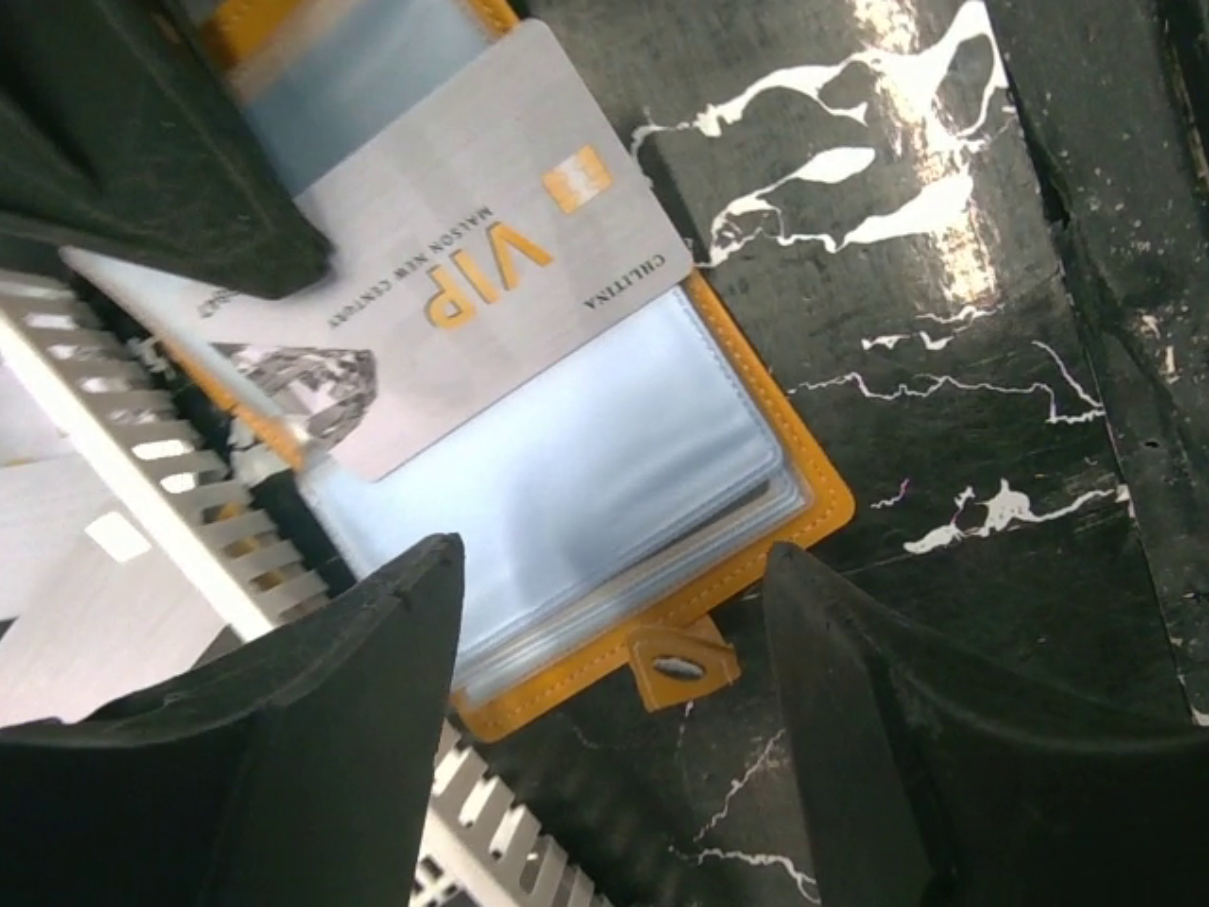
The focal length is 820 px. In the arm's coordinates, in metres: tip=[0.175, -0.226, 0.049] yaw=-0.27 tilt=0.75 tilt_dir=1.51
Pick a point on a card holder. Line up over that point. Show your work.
Card holder: at (630, 454)
Spot straight below the gripper: (632, 528)
Error right in the image ≈ 0.000 m
Error up in the image ≈ 0.016 m
Image right, in the arm's axes = (cos(yaw), sin(yaw)) = (cos(-0.27), sin(-0.27)) = (0.964, -0.267)
Image up, in the arm's axes = (-sin(yaw), cos(yaw)) = (0.267, 0.964)
Move = error right × image right + error up × image up = 0.000 × (0.964, -0.267) + 0.016 × (0.267, 0.964) = (0.004, 0.015) m
Target = tip + move = (0.175, -0.226) + (0.004, 0.015) = (0.179, -0.211) m
Distance to move = √(0.004² + 0.015²) = 0.016 m
Lined up before the move (within 0.02 m)? 0.016 < 0.02, so yes
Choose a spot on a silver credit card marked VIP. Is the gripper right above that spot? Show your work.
Silver credit card marked VIP: at (459, 284)
Spot straight below the gripper: (632, 528)
Error right in the image ≈ -0.030 m
Error up in the image ≈ 0.050 m
Image right, in the arm's axes = (cos(yaw), sin(yaw)) = (cos(-0.27), sin(-0.27)) = (0.964, -0.267)
Image up, in the arm's axes = (-sin(yaw), cos(yaw)) = (0.267, 0.964)
Move = error right × image right + error up × image up = -0.030 × (0.964, -0.267) + 0.050 × (0.267, 0.964) = (-0.016, 0.056) m
Target = tip + move = (0.175, -0.226) + (-0.016, 0.056) = (0.159, -0.170) m
Distance to move = √((-0.016)² + 0.056²) = 0.058 m
Lined up (within 0.02 m)? 0.058 ≥ 0.02, so no
